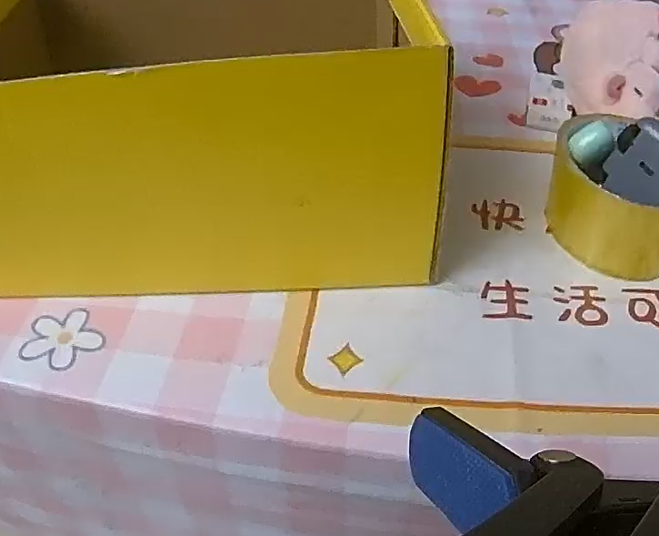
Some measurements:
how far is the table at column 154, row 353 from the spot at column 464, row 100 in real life 28.6 centimeters
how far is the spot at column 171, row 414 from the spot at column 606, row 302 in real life 21.0 centimeters
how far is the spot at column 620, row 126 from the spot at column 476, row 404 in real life 15.8 centimeters
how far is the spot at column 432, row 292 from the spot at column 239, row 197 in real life 10.2 centimeters
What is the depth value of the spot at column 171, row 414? 26.7 centimeters
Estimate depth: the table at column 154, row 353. 29.1 centimeters
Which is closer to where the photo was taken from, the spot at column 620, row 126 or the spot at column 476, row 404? the spot at column 476, row 404
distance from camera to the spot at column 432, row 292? 32.0 centimeters
